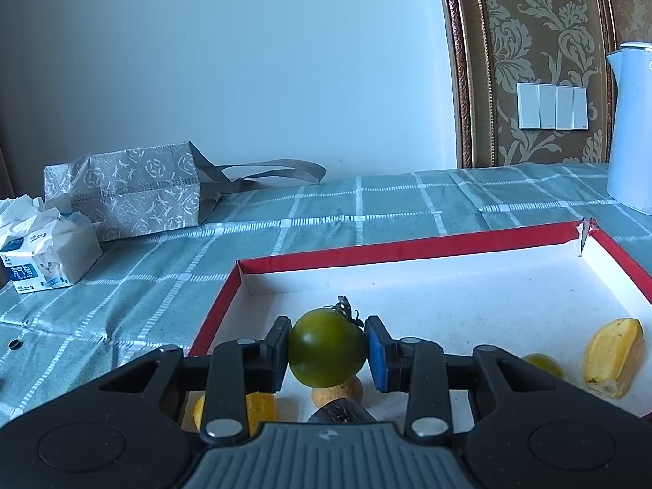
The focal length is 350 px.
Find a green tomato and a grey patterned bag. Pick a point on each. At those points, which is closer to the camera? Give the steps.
Green tomato: at (327, 348), depth ~ 12.6 cm
Grey patterned bag: at (132, 191), depth ~ 45.0 cm
Comparison: 12.6 < 45.0
Closer to the camera: green tomato
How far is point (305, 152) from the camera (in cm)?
70.2
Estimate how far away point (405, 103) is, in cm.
63.3
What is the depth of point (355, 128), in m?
0.668
